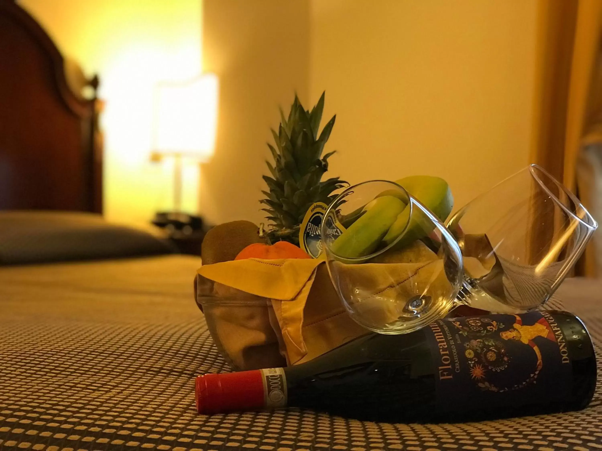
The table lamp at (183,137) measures 179 mm across.
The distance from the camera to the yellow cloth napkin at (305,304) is 642 mm.
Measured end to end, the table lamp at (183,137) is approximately 444 mm.
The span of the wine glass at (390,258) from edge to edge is 89 mm.
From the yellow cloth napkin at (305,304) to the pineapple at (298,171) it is 168 mm.
